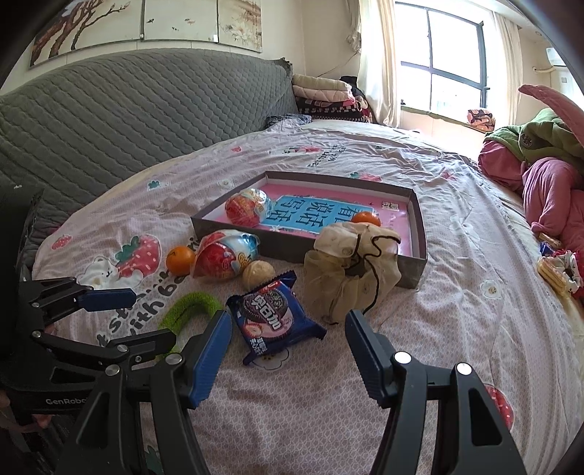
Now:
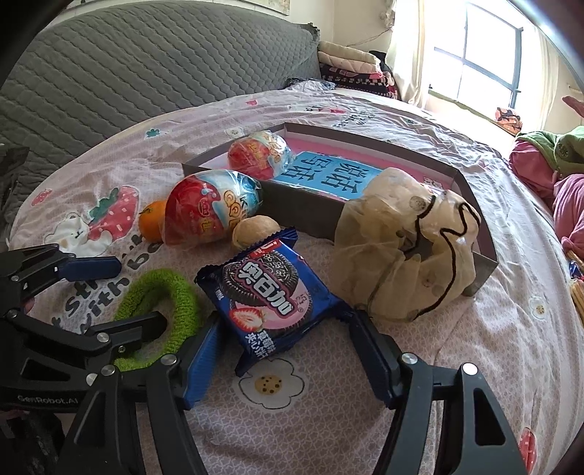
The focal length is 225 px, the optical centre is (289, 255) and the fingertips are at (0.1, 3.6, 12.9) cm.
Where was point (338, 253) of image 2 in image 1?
[309, 284]
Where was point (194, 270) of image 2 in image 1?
[222, 296]
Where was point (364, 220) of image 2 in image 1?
[319, 262]
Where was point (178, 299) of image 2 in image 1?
[214, 312]
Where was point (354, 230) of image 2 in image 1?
[315, 269]
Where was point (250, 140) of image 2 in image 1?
[240, 196]
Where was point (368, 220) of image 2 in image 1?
[321, 262]
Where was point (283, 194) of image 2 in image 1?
[269, 237]
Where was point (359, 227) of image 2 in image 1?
[317, 266]
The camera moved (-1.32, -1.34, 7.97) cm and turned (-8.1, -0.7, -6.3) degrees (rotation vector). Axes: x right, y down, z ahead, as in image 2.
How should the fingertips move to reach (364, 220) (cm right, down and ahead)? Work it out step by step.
Same point in image 1: (319, 262)
Lens distortion: too large to triangulate
Depth by eye ≈ 11.5 cm
Right of the camera ≈ 4.0 cm
Down from the camera ≈ -1.9 cm
From the fingertips = (right, down, depth) − fingertips = (4.0, -1.9, 11.5) − (0.1, 3.6, 12.9) = (3.9, -5.5, -1.4) cm
Would closing now pinch that exact spot? no
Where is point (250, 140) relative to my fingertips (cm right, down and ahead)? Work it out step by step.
Same point in image 1: (240, 196)
Lens distortion: too large to triangulate
Depth by eye ≈ 19.4 cm
Right of the camera ≈ -3.8 cm
Down from the camera ≈ -11.2 cm
From the fingertips = (right, down, depth) − fingertips = (-3.8, -11.2, 19.4) − (0.1, 3.6, 12.9) = (-3.9, -14.8, 6.5) cm
Would closing now pinch that exact spot? no
